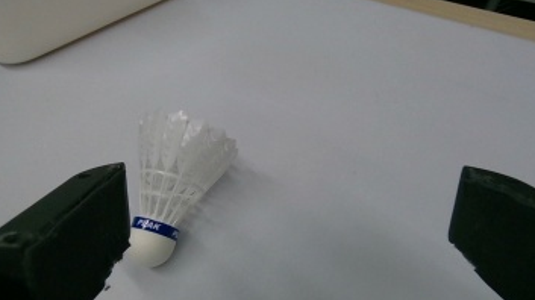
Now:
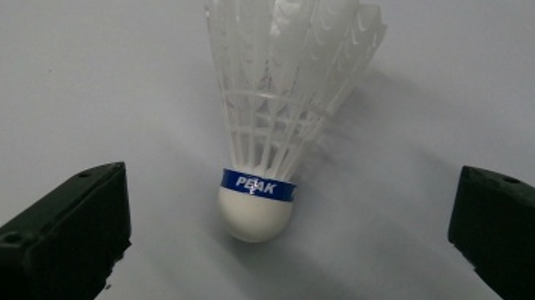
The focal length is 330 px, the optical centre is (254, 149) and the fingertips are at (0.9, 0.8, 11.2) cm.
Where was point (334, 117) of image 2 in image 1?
[208, 192]
